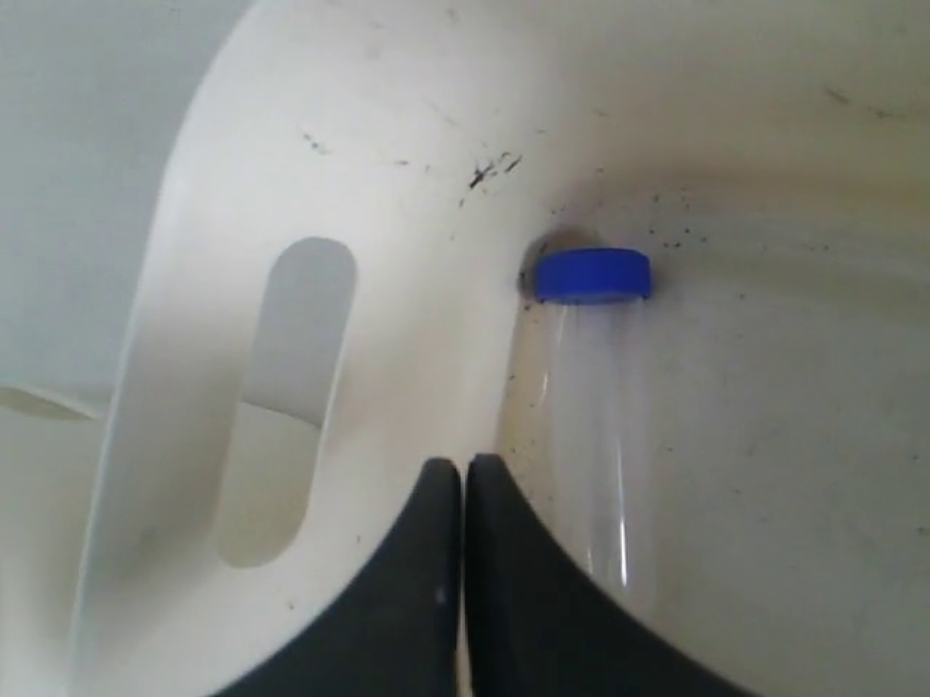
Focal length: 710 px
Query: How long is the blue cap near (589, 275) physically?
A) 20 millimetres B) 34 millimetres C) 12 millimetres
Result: B) 34 millimetres
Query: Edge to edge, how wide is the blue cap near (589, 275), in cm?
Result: 1.7 centimetres
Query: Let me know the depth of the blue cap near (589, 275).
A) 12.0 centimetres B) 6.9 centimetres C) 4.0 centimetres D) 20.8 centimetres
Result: D) 20.8 centimetres
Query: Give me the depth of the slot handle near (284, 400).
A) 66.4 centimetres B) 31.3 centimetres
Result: B) 31.3 centimetres
